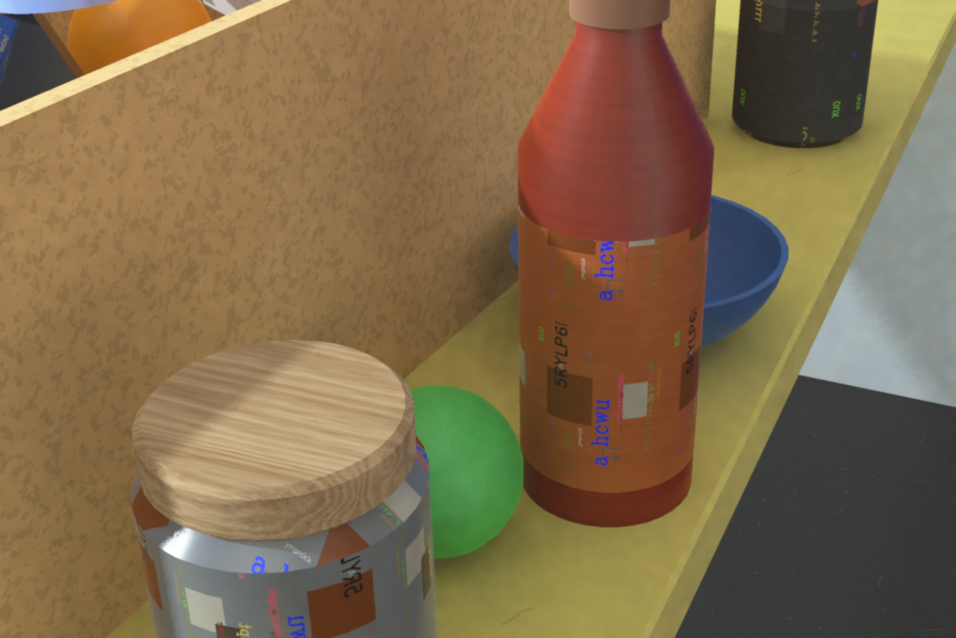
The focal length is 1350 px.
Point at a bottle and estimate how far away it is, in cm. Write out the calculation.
Pixel: (612, 273)
Opposite edges: (518, 263), (706, 263)
Span in pixels = 706 - 518 = 188 px
True span ≈ 6.0 cm
Depth = focal length · true span / span in pixels = 1350 · 6.0 / 188 = 43.1 cm
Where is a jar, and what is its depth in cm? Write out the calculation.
Pixel: (284, 497)
Opposite edges: (131, 488), (429, 488)
Span in pixels = 429 - 131 = 298 px
True span ≈ 7.1 cm
Depth = focal length · true span / span in pixels = 1350 · 7.1 / 298 = 32.2 cm
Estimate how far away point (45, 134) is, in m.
0.35
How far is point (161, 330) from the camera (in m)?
0.41
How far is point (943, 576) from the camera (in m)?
1.74
